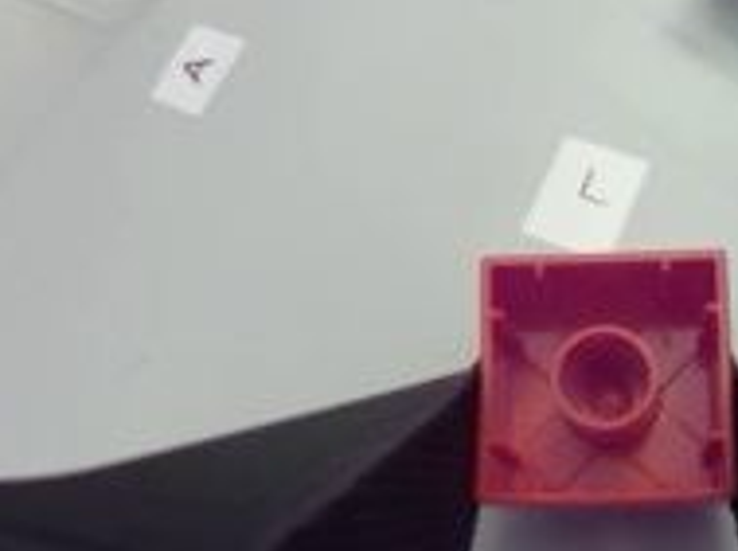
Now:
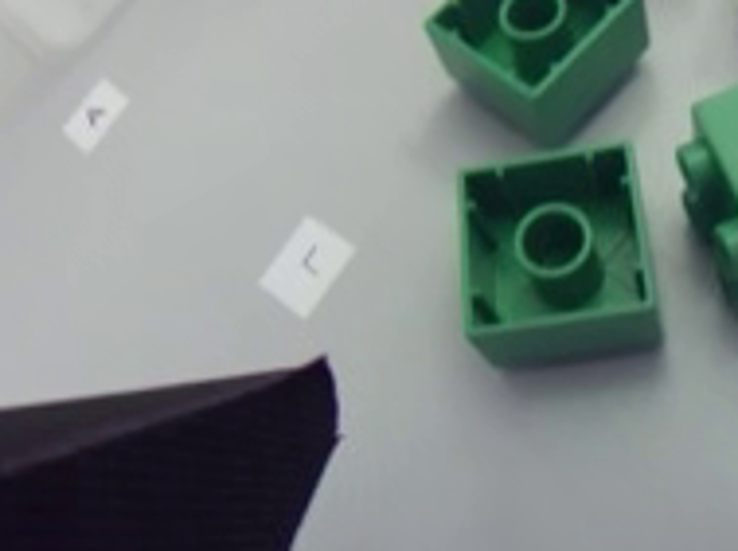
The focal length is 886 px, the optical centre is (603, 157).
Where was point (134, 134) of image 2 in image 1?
[262, 81]
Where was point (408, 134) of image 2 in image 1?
[666, 20]
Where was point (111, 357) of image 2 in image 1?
[311, 375]
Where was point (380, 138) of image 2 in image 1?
[632, 30]
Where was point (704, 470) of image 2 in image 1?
out of view
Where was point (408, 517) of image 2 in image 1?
out of view
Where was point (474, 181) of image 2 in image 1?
out of view
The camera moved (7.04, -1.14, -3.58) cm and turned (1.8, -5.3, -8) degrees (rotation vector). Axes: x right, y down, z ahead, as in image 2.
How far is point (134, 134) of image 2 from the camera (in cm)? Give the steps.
Match in image 1: (262, 81)
Lens distortion: too large to triangulate
Depth ≈ 20.0 cm
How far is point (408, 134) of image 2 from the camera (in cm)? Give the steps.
Match in image 1: (666, 20)
Lens distortion: small
Without the rotation = (666, 20) rotated by (-1.8, 5.3, 8) degrees = (765, 63)
Shift in x = 765 − 408 = 357 px
Pixels from centre = 765 − 603 = 162 px
Depth = (focal length × move right − pixels from centre × move ahead) / shift = (886 × 7.04 − 162 × (-3.58)) / 357 = (6237.44 − (-579.96)) / 357 = 6817.4 / 357 = 19.1 cm
